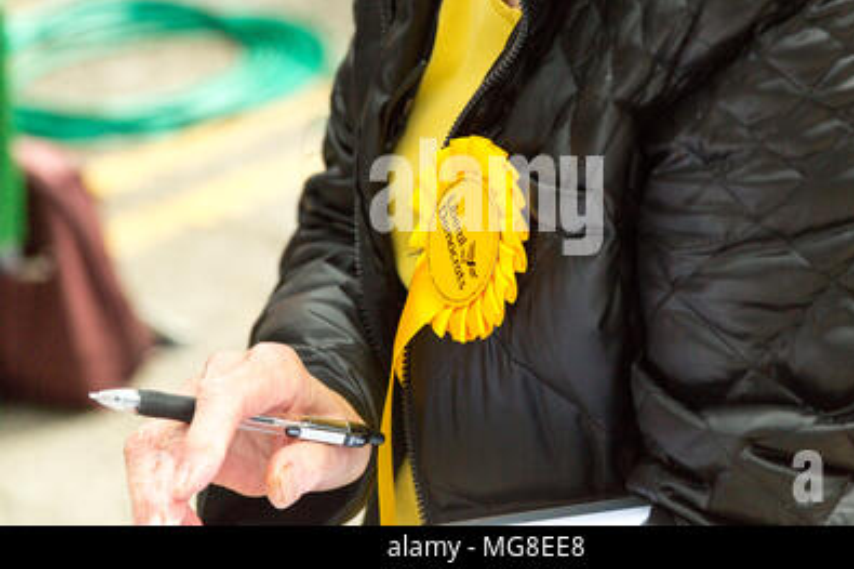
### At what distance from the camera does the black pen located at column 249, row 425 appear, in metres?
0.983 m

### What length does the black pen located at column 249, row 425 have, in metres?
0.133 m

